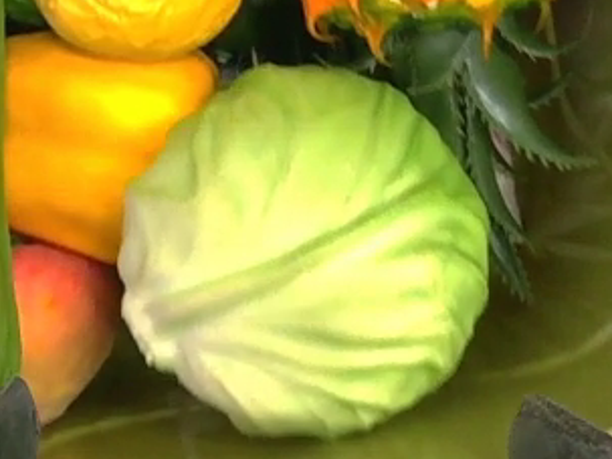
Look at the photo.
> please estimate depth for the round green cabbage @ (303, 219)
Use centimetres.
20.2 centimetres
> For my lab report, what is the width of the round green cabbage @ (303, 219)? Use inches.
3.6 inches
